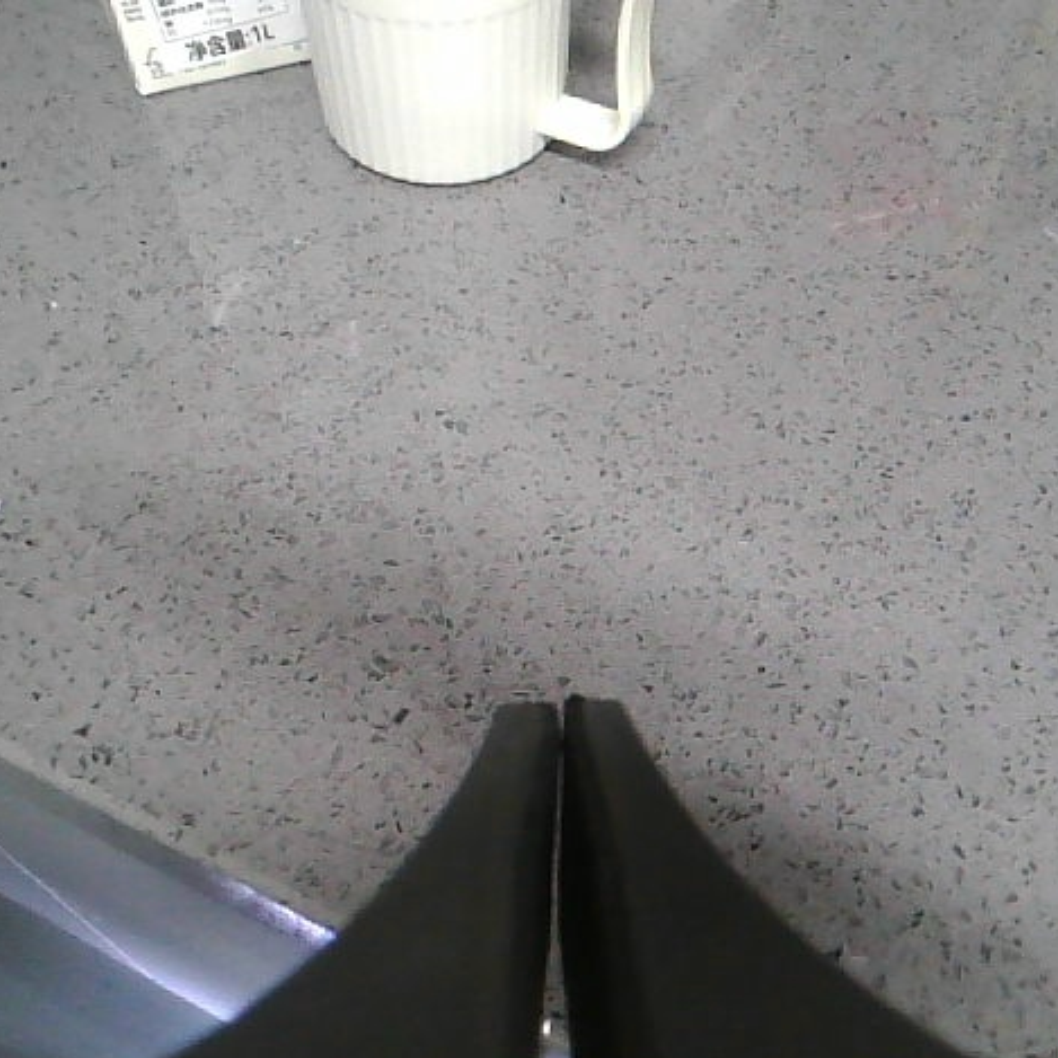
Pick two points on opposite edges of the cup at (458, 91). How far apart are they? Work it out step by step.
True size ≈ 9.7 cm
Edge pixels: (319, 91), (650, 91)
Size in the image = 650 − 319 = 331 px
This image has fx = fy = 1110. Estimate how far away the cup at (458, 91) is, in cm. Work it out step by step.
Distance from the camera = focal length × true size / size in the image = 1110 × 9.7 / 331 = 32.5 cm
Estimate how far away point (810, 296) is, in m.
0.314
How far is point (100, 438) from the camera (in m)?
0.274
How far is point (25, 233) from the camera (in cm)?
31.6
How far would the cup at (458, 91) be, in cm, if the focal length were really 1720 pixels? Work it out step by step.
Distance from the camera = focal length × true size / size in the image = 1720 × 9.7 / 331 = 50.4 cm
